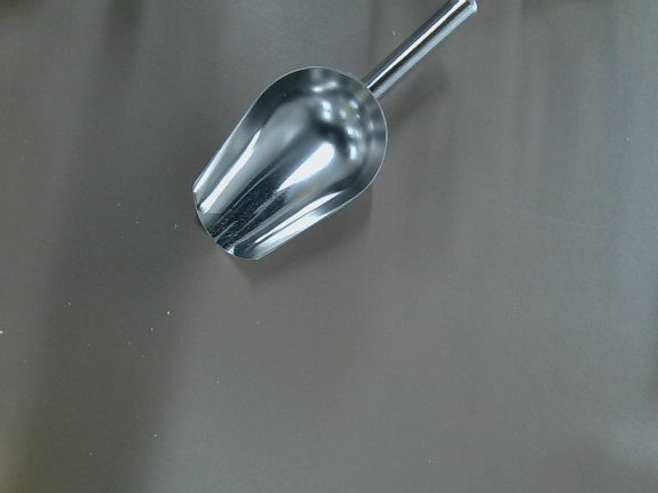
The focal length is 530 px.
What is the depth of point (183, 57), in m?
0.397
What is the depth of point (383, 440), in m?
0.383
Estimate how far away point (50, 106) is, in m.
0.388
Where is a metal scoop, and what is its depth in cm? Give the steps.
Location: (306, 149)
Endpoints: (288, 73), (384, 153)
Apparent size = √((384 - 288)² + (153 - 73)²) = 125 px
Actual size ≈ 8.4 cm
Depth = focal length × actual size / apparent size = 530 × 8.4 / 125 = 35.6 cm
